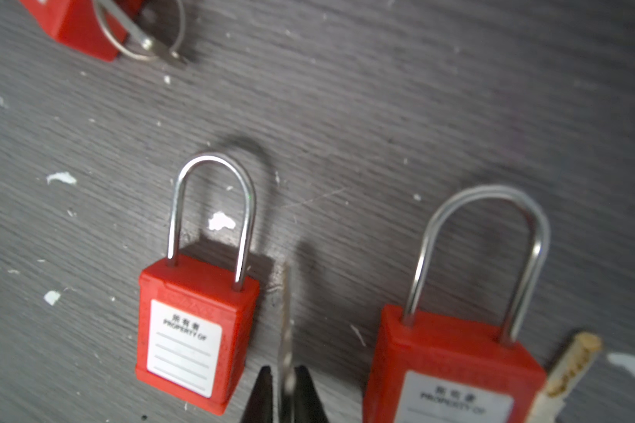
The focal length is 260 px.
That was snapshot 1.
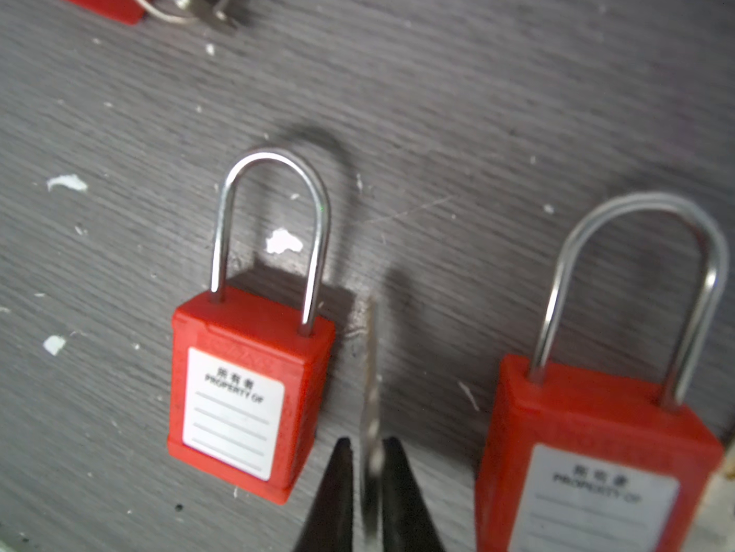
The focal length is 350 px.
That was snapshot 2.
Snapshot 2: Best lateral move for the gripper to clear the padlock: right.
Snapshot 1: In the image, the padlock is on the left.
